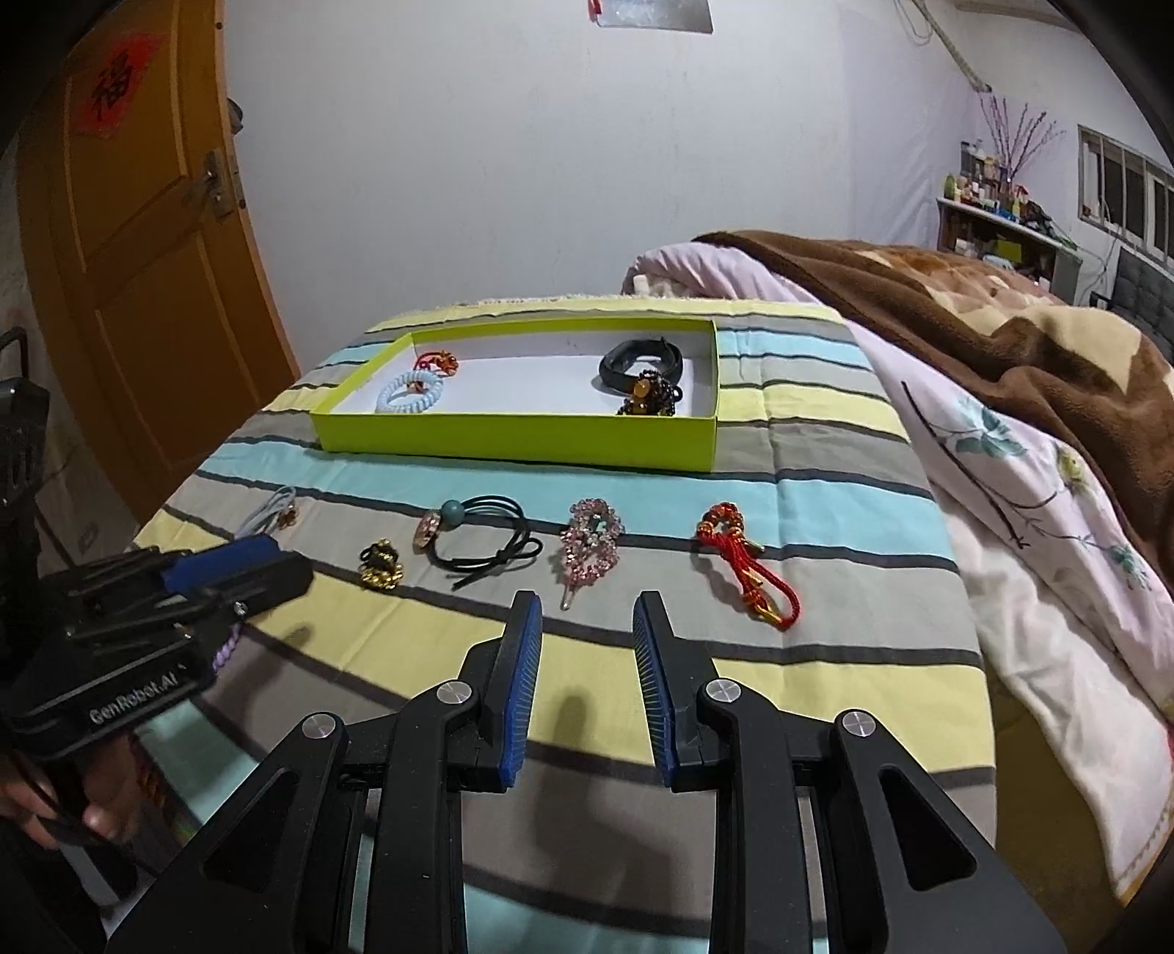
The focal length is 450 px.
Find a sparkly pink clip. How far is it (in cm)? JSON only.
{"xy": [591, 540], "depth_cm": 19.9}
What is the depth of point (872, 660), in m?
0.138
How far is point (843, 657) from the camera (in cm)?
14.2
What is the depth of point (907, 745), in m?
0.109
